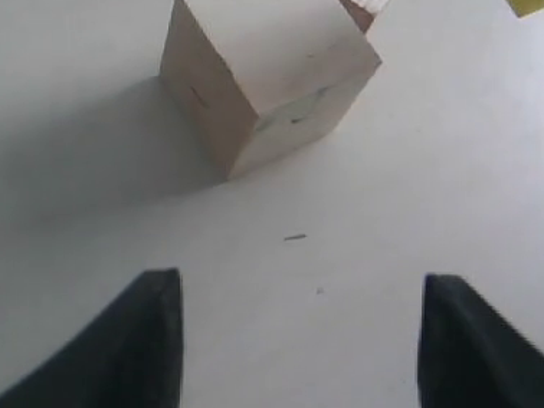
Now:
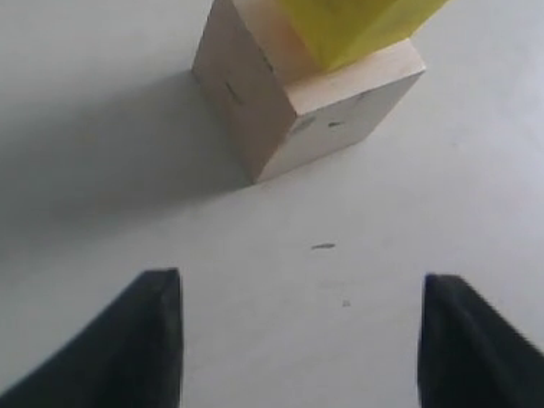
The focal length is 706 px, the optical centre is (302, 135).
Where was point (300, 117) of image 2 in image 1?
[260, 116]
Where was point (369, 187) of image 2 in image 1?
[337, 178]
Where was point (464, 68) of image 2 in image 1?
[424, 56]
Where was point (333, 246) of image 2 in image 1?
[304, 236]
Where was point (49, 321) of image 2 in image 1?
[32, 327]
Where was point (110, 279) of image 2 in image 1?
[89, 283]
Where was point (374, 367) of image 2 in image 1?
[349, 349]
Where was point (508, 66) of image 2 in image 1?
[467, 52]
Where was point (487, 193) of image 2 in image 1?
[451, 176]
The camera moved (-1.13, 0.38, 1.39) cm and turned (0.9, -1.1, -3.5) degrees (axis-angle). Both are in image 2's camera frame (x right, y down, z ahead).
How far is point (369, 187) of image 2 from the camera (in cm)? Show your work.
Match in image 1: (337, 178)
Lens distortion: small
Without the rotation = (337, 178) rotated by (-0.9, 1.1, 3.5) degrees = (348, 192)
Shift in x = 348 - 369 = -21 px
Pixels from centre = 348 - 302 = 46 px
Depth = (focal length · move right - pixels from centre · move ahead) / shift = (706 · (-1.13) - 46 · 1.39) / (-21) = (-797.78 - 63.94) / (-21) = -861.72 / (-21) = 41.0 cm
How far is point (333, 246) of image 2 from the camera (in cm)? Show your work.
Match in image 1: (304, 236)
Lens distortion: small
Without the rotation = (304, 236) rotated by (-0.9, 1.1, 3.5) degrees = (311, 248)
Shift in x = 311 - 333 = -22 px
Pixels from centre = 311 - 302 = 9 px
Depth = (focal length · move right - pixels from centre · move ahead) / shift = (706 · (-1.13) - 9 · 1.39) / (-22) = (-797.78 - 12.51) / (-22) = -810.29 / (-22) = 36.8 cm
